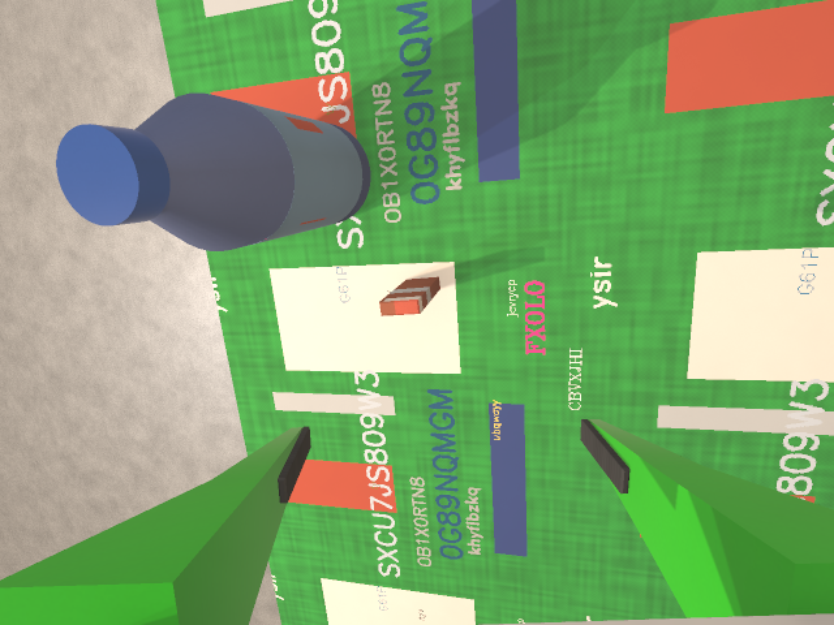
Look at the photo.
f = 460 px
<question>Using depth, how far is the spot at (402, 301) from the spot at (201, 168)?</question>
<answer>around 116 mm</answer>
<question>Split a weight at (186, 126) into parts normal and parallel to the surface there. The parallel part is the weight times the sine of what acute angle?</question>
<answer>around 61°</answer>
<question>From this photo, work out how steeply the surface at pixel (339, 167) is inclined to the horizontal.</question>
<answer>around 90°</answer>
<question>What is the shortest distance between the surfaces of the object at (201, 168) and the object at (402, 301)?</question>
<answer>around 53 mm</answer>
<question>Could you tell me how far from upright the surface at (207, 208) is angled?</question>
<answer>around 29°</answer>
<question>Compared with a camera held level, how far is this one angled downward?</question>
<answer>around 69°</answer>
